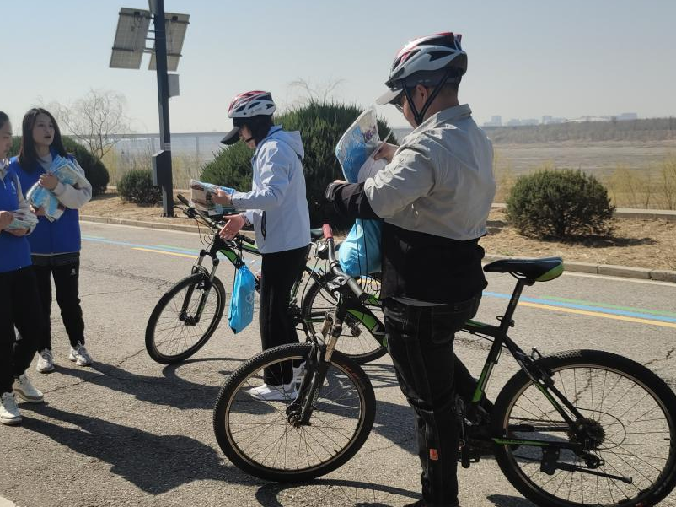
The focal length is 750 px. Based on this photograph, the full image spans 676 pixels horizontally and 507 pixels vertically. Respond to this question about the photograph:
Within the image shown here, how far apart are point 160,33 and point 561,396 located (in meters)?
17.3

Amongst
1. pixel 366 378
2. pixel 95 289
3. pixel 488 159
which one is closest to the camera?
pixel 488 159

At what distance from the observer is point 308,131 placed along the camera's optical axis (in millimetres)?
16335

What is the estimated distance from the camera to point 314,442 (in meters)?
4.15

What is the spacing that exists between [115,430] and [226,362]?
1.61m

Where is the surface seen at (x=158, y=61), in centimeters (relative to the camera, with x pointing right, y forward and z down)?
(-456, 1891, -489)

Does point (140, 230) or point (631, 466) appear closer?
point (631, 466)

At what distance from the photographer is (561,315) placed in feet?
26.5

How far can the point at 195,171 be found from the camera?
29424 mm

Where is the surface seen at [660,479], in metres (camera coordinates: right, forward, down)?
(1.50, 3.66, 1.06)

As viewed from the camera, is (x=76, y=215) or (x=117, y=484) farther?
(x=76, y=215)

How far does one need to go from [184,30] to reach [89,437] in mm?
16481

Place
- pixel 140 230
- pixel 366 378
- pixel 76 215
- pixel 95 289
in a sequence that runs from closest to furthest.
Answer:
1. pixel 366 378
2. pixel 76 215
3. pixel 95 289
4. pixel 140 230

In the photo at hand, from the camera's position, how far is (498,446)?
12.1ft

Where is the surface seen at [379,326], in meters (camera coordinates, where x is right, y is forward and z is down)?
(0.21, 3.96, 0.38)

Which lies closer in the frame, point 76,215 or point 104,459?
point 104,459

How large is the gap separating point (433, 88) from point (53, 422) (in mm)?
3413

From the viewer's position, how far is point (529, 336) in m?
7.14

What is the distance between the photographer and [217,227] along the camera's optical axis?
5.75 metres

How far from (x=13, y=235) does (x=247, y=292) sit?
164cm

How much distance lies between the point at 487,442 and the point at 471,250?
100 centimetres

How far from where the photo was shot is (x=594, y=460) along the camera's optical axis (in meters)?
3.67

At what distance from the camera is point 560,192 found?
13.1 m
